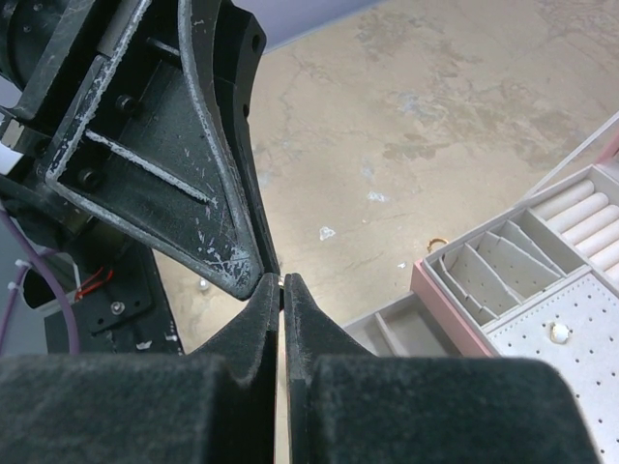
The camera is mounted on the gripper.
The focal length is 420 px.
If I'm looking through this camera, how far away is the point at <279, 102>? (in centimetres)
56.9 centimetres
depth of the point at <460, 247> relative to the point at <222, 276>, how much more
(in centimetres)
18.9 centimetres
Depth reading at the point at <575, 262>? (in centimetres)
31.7 centimetres
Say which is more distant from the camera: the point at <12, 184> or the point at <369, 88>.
the point at <369, 88>
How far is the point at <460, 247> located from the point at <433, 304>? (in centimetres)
4.8 centimetres
